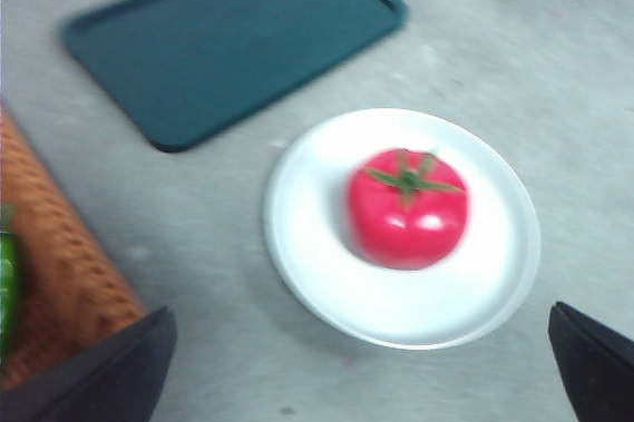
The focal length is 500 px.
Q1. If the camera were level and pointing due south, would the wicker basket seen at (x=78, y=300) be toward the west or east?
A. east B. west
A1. A

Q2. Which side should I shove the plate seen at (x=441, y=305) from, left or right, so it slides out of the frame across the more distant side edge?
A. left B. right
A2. B

